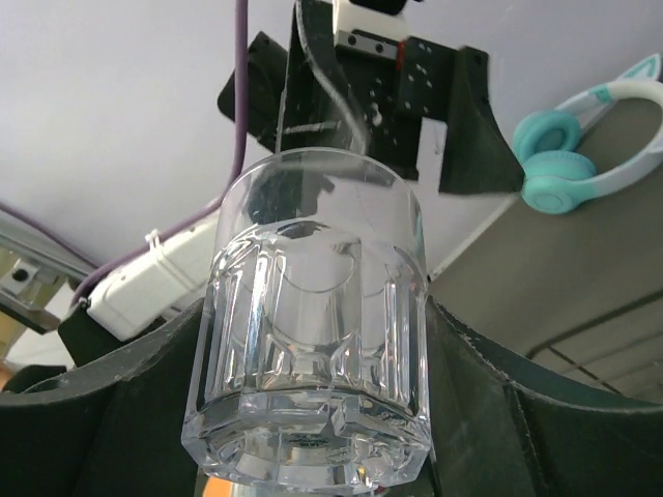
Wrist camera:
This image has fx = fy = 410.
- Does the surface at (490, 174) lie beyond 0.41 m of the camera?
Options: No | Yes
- No
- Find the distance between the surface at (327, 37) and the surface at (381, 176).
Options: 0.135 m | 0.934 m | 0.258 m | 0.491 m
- 0.135 m
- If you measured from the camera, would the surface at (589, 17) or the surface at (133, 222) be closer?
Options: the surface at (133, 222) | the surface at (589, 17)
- the surface at (589, 17)
